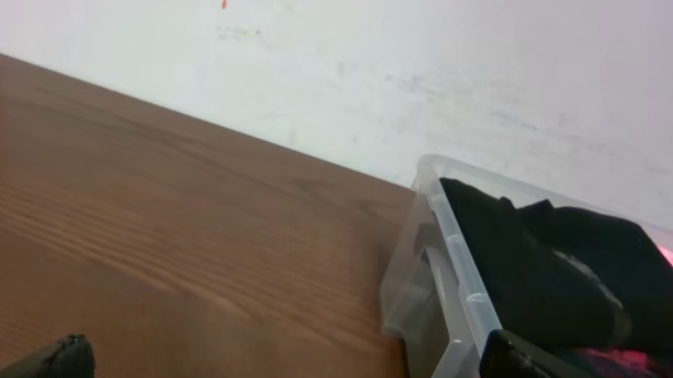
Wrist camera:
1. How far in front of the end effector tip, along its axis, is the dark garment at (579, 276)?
The axial distance from the jaws to the dark garment at (579, 276) is 137 millimetres.
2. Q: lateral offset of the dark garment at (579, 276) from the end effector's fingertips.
Lining my fingers up with the dark garment at (579, 276) takes a sideways move of 188 millimetres right.
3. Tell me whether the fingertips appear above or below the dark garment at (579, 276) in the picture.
In the picture, the fingertips are below the dark garment at (579, 276).
